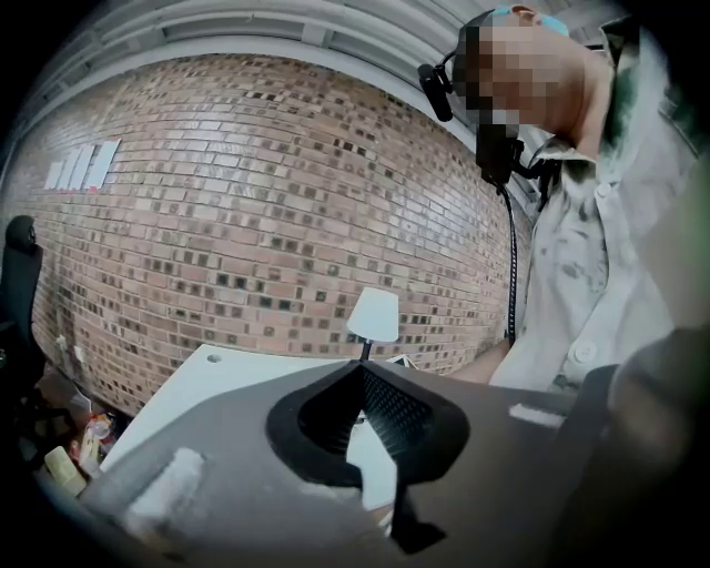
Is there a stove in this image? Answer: no
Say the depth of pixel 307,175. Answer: 62.1 cm
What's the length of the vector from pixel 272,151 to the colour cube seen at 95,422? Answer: colour cube not visible
